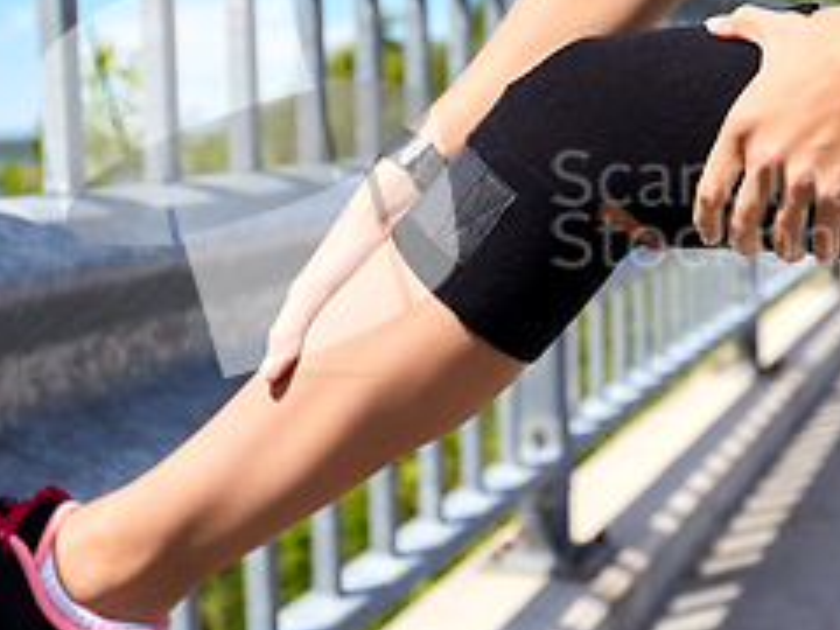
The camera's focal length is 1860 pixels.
### What's the black knee band's width? Answer in mm. Answer in JSON.
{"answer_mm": 140}

### Guess how far the black knee band is from the lens. Answer in mm. Answer in JSON.
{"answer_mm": 1088}

